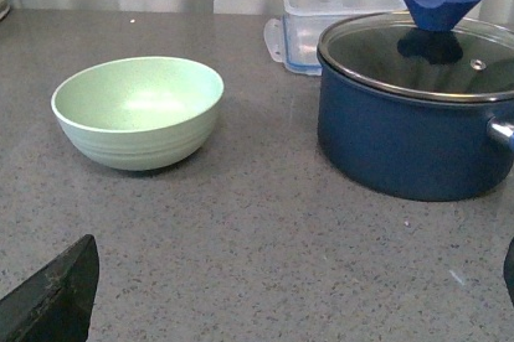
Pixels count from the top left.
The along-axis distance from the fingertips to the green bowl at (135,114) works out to thirty-one centimetres.
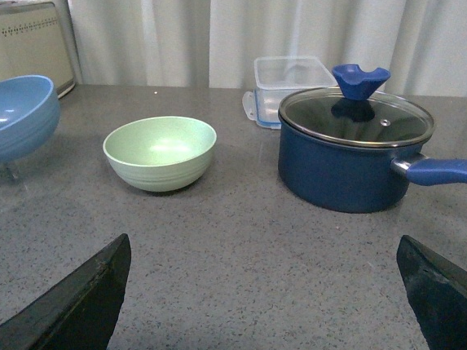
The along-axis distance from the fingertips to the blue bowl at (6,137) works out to twenty-three centimetres.
